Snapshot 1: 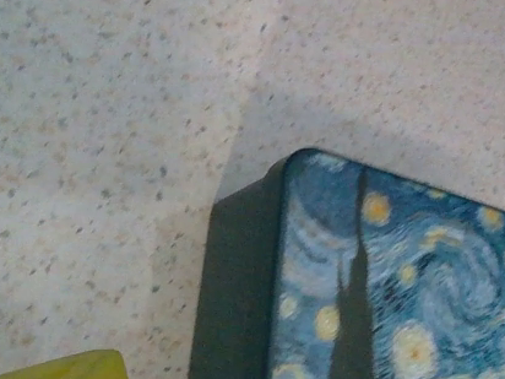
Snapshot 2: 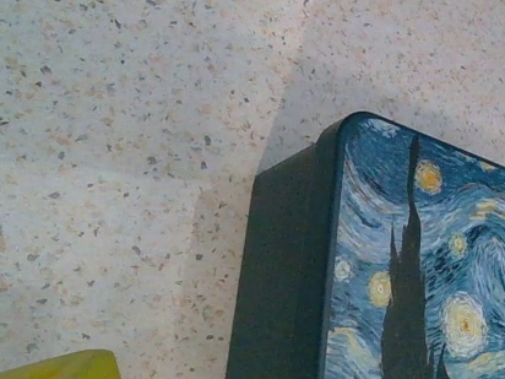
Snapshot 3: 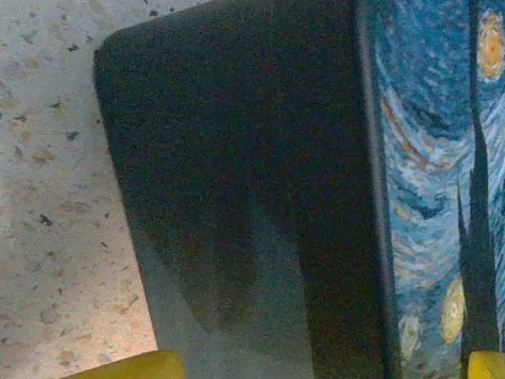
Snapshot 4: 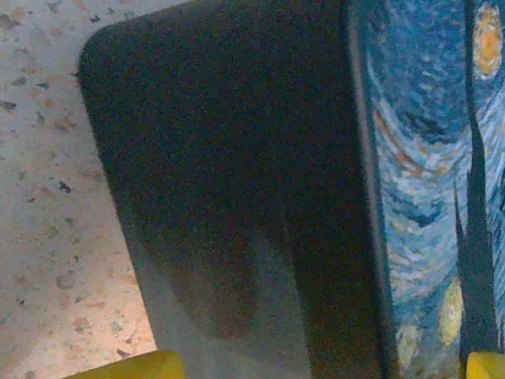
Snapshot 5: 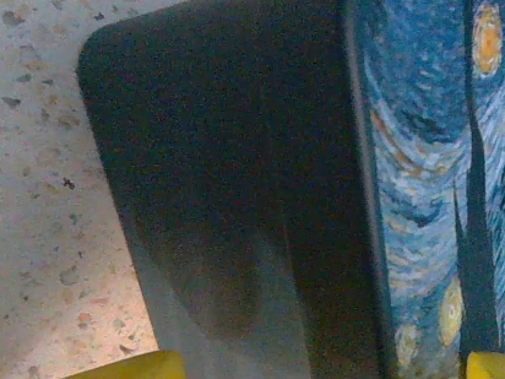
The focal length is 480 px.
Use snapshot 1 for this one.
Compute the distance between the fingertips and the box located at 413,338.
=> The fingertips are 0.092 m from the box located at 413,338.
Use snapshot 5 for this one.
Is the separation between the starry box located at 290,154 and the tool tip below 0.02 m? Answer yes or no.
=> no
